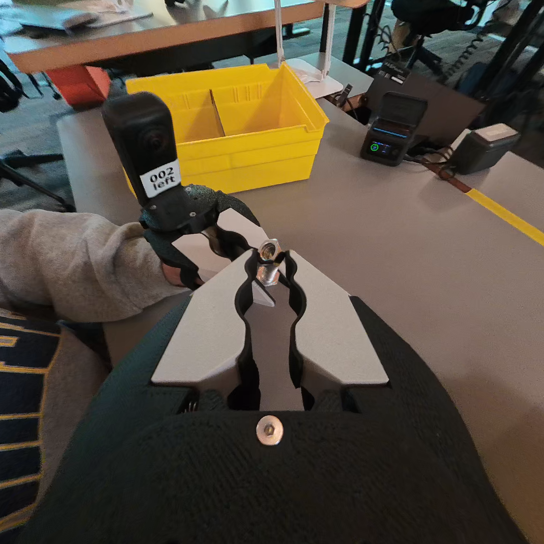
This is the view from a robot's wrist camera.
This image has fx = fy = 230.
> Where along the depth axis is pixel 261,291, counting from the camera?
~171 mm.
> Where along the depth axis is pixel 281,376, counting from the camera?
~253 mm.
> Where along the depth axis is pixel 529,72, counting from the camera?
~1256 mm.
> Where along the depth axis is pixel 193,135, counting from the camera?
~467 mm.
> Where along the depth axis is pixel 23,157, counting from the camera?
~1258 mm.
